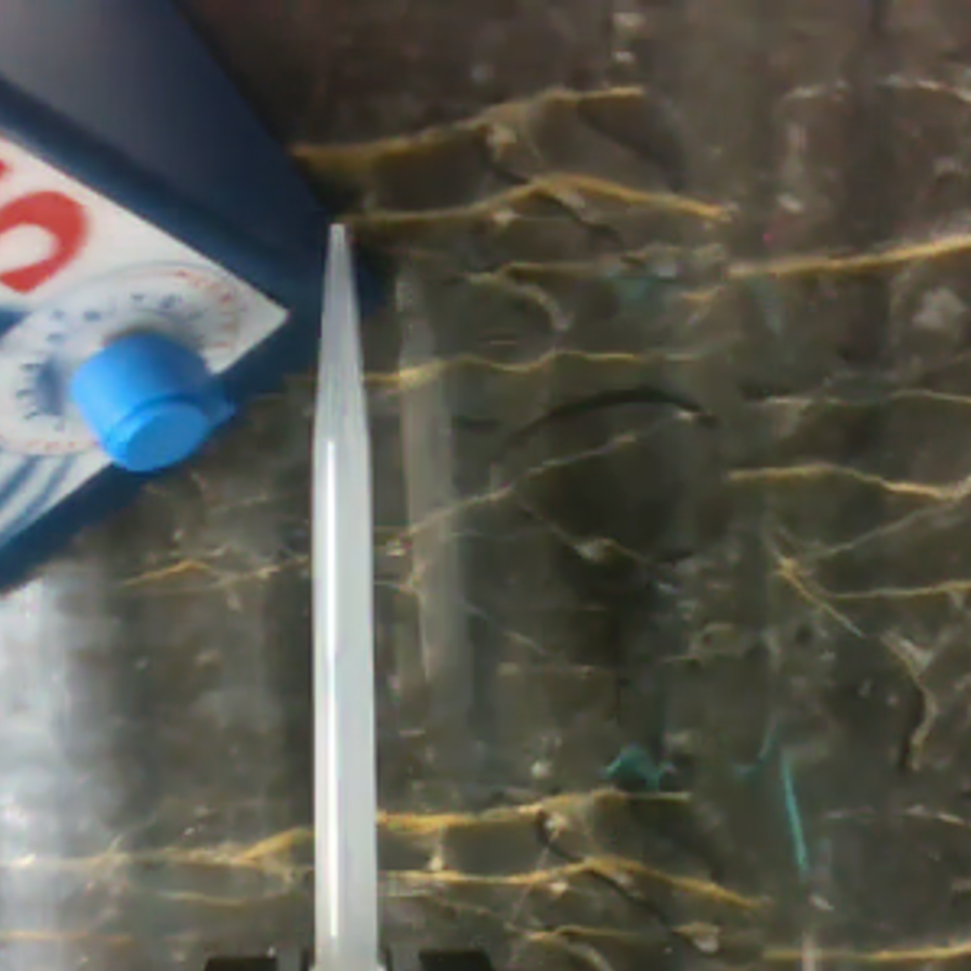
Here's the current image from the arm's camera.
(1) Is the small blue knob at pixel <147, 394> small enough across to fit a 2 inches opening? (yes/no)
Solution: yes
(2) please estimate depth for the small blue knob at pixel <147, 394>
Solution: 9.4 inches
